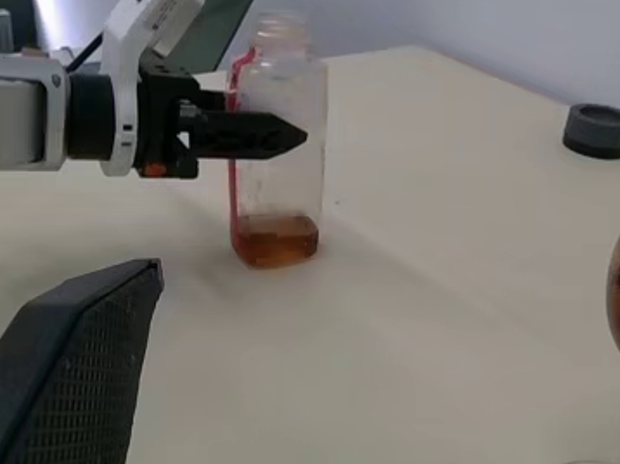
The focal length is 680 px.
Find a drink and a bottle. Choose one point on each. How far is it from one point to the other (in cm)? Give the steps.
Drink: at (265, 241), depth ≈ 42.2 cm
Bottle: at (276, 194), depth ≈ 40.9 cm
Difference in the image plane ≈ 2.9 cm
Depth difference = 42.2 − 40.9 = 1.3 cm
Total distance = √(difference in the image plane² + depth difference²) = √(2.9² + 1.3²) = 3.2 cm
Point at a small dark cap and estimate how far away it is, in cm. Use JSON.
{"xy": [600, 130], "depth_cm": 63.1}
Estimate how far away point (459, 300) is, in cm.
41.8
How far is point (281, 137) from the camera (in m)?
0.389
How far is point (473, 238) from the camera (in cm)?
48.7
